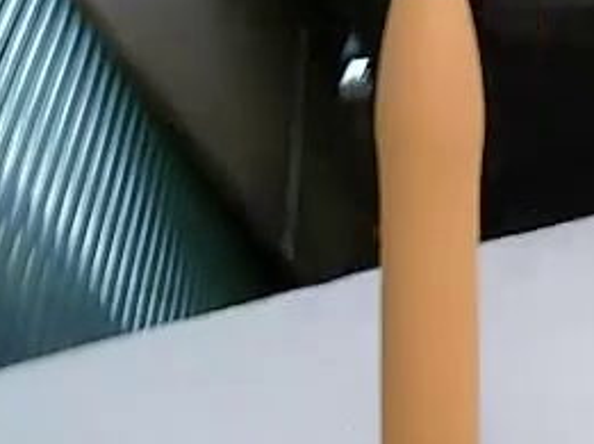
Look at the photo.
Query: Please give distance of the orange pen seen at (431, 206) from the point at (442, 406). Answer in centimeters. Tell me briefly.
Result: Roughly 2.5 centimeters.
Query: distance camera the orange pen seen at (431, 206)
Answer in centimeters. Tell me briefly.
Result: Approximately 12.3 centimeters.
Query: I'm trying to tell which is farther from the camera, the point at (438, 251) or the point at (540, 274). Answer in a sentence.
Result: It's the point at (540, 274).
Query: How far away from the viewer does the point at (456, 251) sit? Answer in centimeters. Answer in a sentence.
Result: The camera is 12.4 centimeters from the point at (456, 251).
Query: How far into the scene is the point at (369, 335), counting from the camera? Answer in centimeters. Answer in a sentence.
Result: I'd estimate 58.6 centimeters.
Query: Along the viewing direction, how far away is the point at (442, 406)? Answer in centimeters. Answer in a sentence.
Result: The camera is 12.4 centimeters from the point at (442, 406).
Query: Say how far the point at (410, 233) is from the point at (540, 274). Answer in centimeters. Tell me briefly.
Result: About 44.9 centimeters, straight-line.
